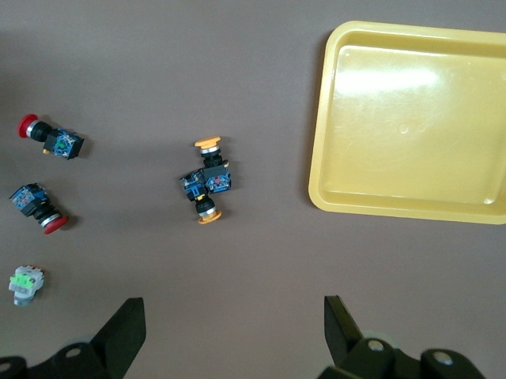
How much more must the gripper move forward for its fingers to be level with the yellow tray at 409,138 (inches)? Around 12.2 inches
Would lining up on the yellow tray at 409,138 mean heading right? Yes
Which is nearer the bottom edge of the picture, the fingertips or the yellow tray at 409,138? The fingertips
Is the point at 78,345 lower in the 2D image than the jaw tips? Yes
